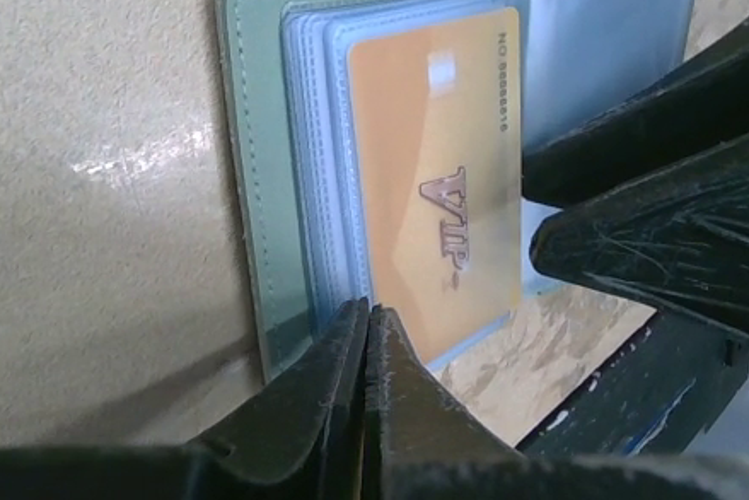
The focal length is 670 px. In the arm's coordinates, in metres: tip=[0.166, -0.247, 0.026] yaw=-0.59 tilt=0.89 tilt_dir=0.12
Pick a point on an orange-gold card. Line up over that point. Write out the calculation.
Orange-gold card: at (434, 87)
Where the gripper would land: (323, 295)
Gap right in the picture ≈ 0.023 m
Gap up in the picture ≈ 0.049 m
Picture right, in the arm's axes = (cos(yaw), sin(yaw)) = (cos(-0.59), sin(-0.59)) = (0.831, -0.556)
Picture up, in the arm's axes = (-sin(yaw), cos(yaw)) = (0.556, 0.831)
Move = gap right × picture right + gap up × picture up = 0.023 × (0.831, -0.556) + 0.049 × (0.556, 0.831) = (0.046, 0.028) m
Target = tip + move = (0.166, -0.247) + (0.046, 0.028) = (0.212, -0.219) m
Length of the move = √(0.046² + 0.028²) = 0.054 m
Already lined up (within 0.02 m)? 0.054 ≥ 0.02, so no
